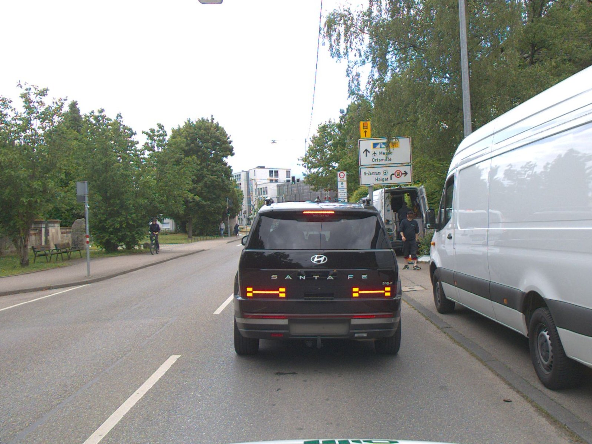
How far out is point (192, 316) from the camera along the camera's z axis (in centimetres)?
967

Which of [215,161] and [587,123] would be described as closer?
[587,123]

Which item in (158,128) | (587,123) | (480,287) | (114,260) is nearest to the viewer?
(587,123)

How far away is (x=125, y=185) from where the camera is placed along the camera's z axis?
3215 cm

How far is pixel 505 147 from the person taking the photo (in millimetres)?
6377

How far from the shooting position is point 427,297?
11482 mm

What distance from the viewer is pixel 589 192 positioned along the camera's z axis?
4.45 metres

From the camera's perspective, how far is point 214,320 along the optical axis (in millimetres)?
9200

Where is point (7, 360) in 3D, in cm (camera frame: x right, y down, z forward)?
(-338, 155, 717)

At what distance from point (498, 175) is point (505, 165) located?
9.4 inches

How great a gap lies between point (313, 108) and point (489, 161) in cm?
1969

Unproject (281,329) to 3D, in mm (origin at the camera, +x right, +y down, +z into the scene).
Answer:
(-142, 1021, 5997)

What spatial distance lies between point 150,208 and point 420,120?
19.0m

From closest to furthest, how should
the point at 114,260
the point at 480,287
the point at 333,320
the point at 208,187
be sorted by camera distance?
the point at 333,320 → the point at 480,287 → the point at 114,260 → the point at 208,187

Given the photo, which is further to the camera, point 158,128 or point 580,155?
point 158,128

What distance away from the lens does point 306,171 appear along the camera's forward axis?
213 ft

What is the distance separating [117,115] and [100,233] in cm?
610

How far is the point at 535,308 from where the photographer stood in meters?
5.79

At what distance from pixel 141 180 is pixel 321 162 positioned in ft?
108

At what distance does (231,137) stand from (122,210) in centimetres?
2920

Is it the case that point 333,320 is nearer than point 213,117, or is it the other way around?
point 333,320

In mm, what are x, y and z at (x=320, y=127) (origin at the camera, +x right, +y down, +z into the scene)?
(2596, -9408, 62444)

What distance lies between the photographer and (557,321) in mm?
5076
